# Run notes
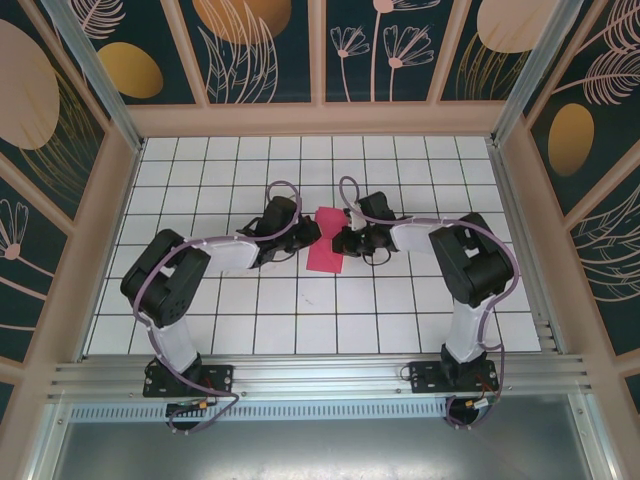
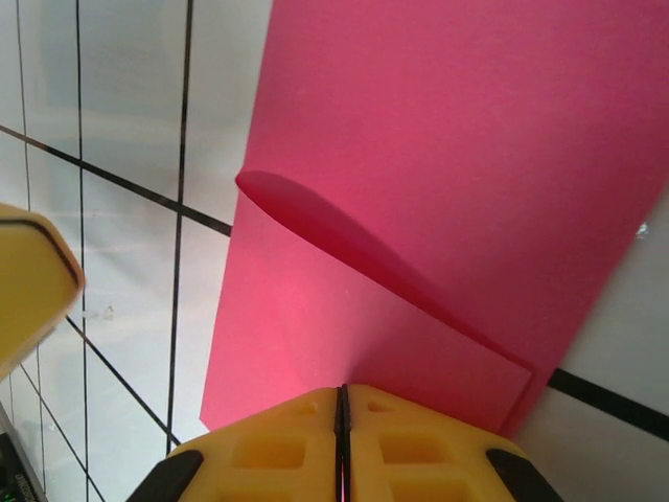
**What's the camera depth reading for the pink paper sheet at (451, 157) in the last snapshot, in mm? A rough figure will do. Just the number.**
81

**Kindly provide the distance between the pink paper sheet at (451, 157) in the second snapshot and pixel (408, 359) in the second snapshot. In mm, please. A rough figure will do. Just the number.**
44

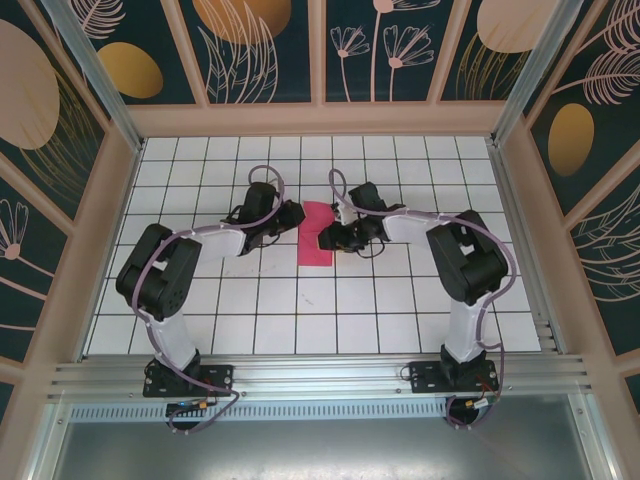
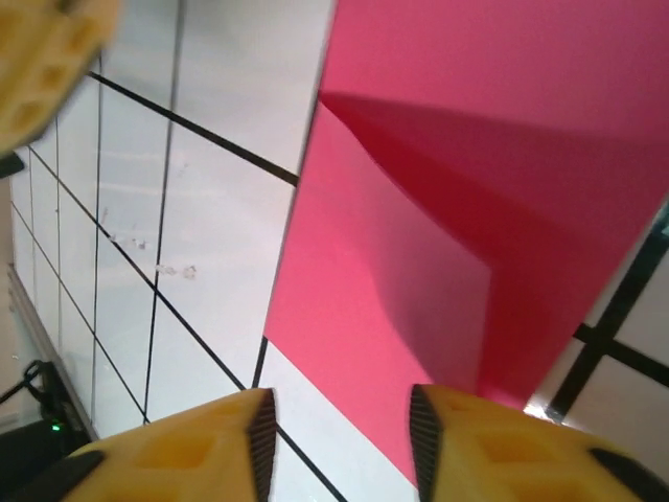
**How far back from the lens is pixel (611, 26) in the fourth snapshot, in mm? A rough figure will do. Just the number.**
79

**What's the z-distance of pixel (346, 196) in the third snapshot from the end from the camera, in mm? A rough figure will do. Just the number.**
99

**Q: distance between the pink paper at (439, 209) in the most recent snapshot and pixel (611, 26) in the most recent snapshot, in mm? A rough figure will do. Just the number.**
51

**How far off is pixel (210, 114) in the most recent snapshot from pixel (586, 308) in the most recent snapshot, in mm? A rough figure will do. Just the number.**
159

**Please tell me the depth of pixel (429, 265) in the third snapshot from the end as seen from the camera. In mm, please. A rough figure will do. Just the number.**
87

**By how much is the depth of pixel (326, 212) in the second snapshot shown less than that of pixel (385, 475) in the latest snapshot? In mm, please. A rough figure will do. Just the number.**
30

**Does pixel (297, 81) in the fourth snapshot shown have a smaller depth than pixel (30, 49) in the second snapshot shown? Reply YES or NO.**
YES

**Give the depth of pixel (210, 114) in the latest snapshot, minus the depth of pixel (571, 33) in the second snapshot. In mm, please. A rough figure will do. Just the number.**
114

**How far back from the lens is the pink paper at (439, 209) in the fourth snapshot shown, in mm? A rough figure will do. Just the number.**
109

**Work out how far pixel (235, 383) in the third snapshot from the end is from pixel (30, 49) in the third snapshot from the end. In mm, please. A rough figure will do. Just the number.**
246

